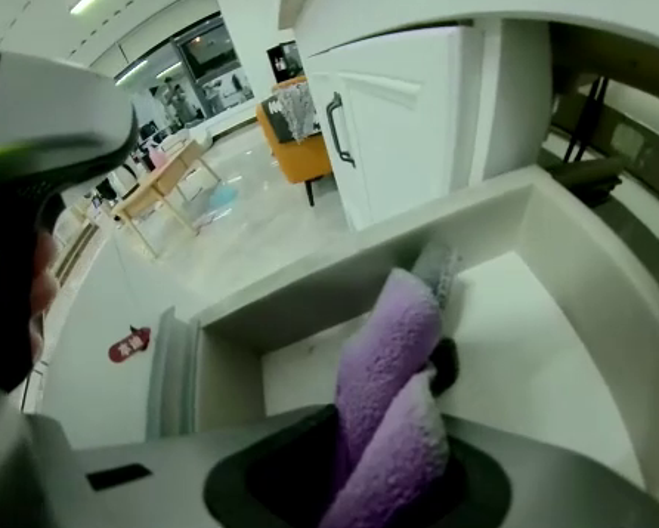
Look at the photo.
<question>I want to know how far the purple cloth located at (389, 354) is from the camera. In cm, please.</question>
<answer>About 8.2 centimetres</answer>
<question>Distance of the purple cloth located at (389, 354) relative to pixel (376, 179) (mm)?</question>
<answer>About 242 millimetres</answer>
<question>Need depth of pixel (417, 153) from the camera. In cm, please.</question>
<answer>About 14.3 centimetres</answer>
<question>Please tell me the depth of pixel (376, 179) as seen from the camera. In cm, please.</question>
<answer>About 27.4 centimetres</answer>
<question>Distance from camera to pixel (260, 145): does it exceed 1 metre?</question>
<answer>Yes</answer>
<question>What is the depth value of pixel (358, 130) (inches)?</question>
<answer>About 10.6 inches</answer>
